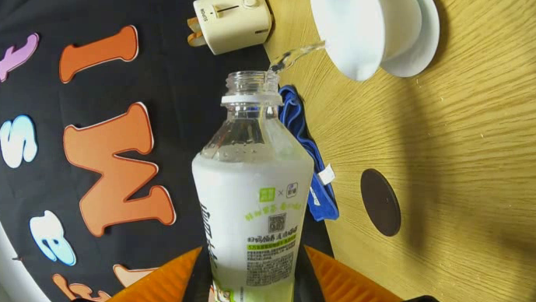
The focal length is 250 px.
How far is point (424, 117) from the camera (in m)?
0.160
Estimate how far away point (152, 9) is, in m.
0.647
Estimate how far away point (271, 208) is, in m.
0.098
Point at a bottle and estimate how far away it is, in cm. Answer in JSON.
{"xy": [252, 166], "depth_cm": 9.4}
